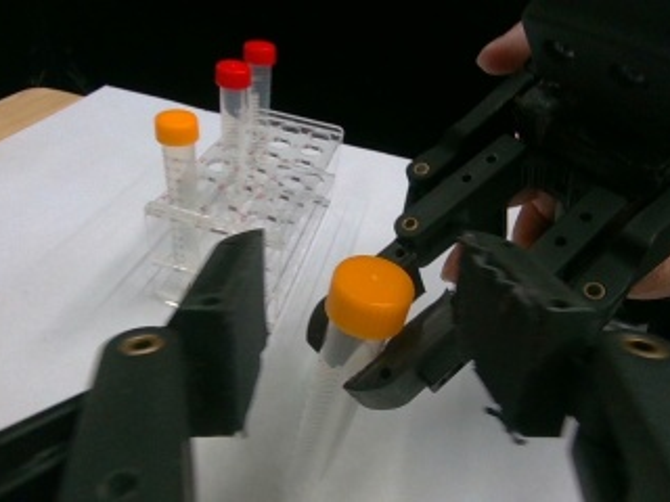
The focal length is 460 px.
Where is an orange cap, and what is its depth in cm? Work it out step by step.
Location: (371, 295)
Opposite edges: (332, 285), (407, 310)
Size in pixels = sqrt((407 - 332)^2 + (310 - 285)^2) = 79 px
True size: about 2.0 cm
Depth = focal length * true size / size in pixels = 460 * 2.0 / 79 = 11.6 cm
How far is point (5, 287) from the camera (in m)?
0.282
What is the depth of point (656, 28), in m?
0.110
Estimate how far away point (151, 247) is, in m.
0.329
